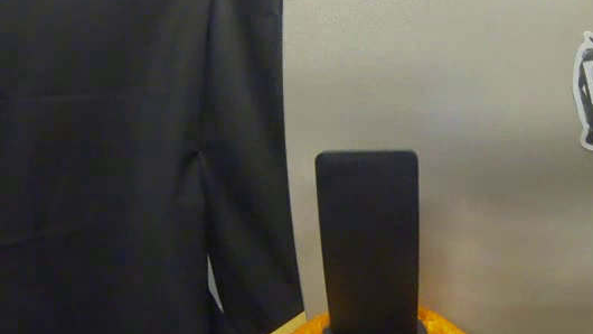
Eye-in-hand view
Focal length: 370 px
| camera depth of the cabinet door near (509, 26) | 12 cm |
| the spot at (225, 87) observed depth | 75 cm |
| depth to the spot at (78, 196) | 66 cm |
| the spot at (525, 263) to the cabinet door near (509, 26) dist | 12 cm |
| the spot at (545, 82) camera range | 11 cm |
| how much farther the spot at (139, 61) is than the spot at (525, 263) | 60 cm |
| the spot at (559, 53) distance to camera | 11 cm |
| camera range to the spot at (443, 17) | 13 cm |
